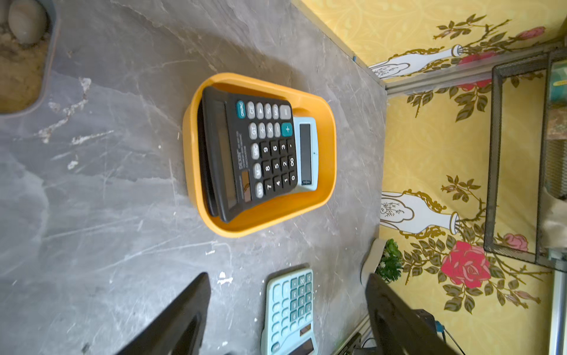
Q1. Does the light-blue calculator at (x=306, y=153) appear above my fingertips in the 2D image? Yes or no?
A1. Yes.

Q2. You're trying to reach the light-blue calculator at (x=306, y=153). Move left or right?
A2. right

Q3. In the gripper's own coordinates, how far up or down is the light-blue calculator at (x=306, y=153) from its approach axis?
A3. It's 3.7 cm down in the gripper's frame.

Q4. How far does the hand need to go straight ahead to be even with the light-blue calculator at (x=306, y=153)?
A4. Looks like 24.9 cm.

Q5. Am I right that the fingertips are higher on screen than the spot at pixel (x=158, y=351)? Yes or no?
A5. Yes.

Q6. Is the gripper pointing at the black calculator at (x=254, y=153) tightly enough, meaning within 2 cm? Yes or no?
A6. no

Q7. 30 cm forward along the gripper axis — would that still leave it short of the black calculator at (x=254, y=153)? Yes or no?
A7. no

